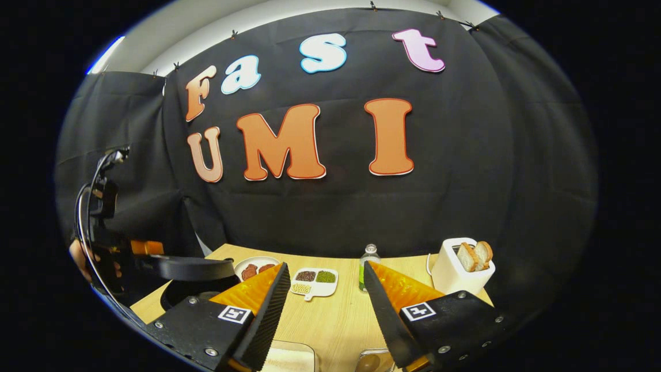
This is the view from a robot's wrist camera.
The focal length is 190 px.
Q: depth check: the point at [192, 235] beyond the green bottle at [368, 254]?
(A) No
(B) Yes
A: B
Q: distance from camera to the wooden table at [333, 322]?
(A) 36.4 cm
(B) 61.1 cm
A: A
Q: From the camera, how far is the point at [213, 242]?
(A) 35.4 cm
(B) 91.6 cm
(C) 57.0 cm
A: B
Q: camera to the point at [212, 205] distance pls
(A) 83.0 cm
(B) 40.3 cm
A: A
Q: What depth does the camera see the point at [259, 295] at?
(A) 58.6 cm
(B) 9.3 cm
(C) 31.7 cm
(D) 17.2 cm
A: B
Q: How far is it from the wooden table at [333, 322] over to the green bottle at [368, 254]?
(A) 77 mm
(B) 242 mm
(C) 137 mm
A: B
